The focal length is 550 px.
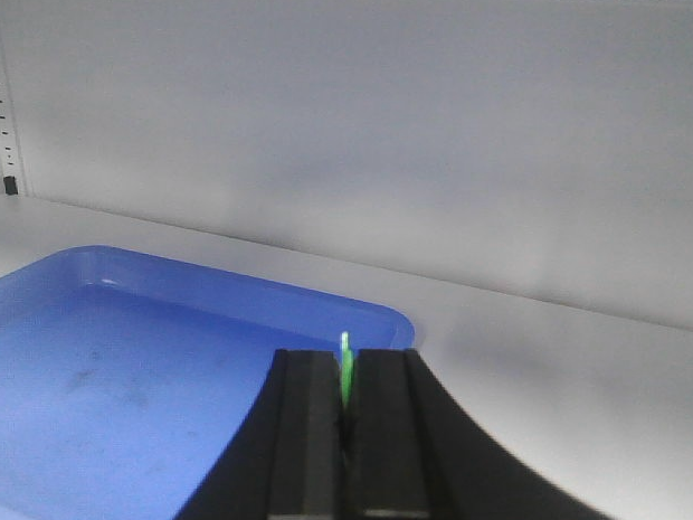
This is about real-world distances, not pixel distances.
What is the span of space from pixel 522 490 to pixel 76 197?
2.362 ft

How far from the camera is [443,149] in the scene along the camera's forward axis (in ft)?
1.658

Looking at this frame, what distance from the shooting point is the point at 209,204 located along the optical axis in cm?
62.1

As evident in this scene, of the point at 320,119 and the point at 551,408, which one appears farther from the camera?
the point at 320,119

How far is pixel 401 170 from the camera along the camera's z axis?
527mm

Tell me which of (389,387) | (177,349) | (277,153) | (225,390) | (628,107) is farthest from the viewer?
(277,153)

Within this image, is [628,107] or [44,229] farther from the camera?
[44,229]

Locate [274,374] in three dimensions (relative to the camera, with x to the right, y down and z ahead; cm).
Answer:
(-1.4, 2.2, 10.7)

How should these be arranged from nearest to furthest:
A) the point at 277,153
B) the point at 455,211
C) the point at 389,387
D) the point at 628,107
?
the point at 389,387 < the point at 628,107 < the point at 455,211 < the point at 277,153

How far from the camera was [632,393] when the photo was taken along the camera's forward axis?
1.295 ft

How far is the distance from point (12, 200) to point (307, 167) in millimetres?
398

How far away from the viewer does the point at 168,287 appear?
0.471 meters

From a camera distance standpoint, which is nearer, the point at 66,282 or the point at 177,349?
the point at 177,349

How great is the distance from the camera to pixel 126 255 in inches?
19.19

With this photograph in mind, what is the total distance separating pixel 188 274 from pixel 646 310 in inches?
15.75

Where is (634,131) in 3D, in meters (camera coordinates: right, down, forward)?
(0.232, -0.104, 0.447)

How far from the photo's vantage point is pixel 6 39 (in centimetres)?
63.9

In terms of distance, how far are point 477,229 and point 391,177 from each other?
96 millimetres

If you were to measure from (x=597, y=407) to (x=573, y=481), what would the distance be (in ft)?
0.249

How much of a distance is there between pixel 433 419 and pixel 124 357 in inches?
14.03

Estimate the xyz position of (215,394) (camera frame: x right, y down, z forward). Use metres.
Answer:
(-0.085, 0.087, 0.364)

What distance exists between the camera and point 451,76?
481 millimetres

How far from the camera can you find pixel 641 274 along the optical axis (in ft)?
1.591
